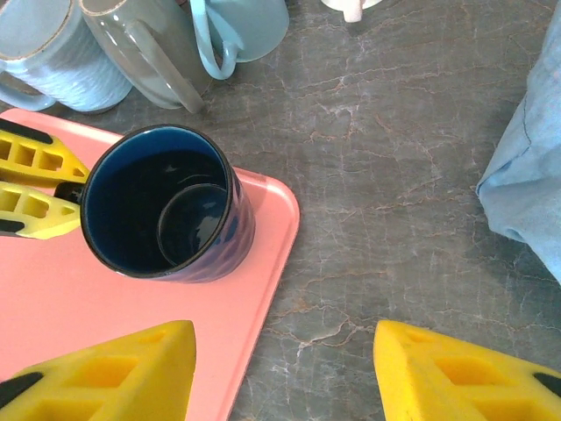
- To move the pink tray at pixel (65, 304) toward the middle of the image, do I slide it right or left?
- Right
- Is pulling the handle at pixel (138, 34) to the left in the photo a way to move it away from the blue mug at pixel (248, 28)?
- Yes
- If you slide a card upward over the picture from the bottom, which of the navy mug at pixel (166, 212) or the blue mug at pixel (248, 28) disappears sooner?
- The navy mug
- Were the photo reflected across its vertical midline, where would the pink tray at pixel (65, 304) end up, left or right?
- Right
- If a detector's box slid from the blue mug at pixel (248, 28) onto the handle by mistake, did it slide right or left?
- Left
